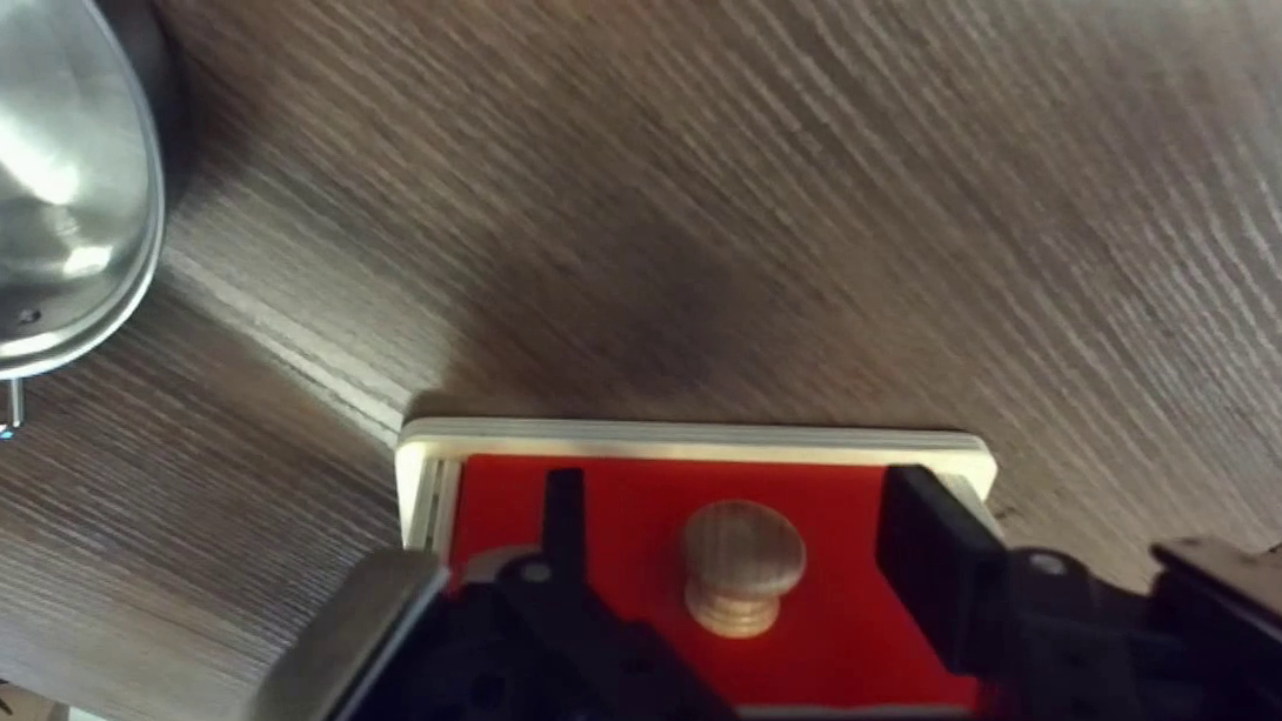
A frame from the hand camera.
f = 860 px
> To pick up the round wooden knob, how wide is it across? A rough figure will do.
approximately 26 mm
